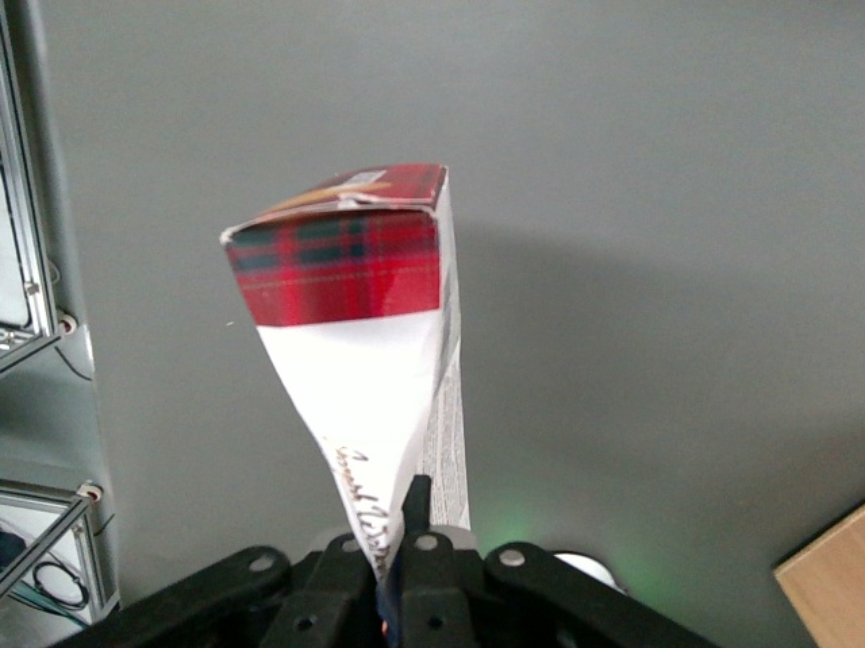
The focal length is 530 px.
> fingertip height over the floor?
approx. 42.9 cm
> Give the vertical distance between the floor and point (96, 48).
approx. 0.0 cm
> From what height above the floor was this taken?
approx. 55.5 cm
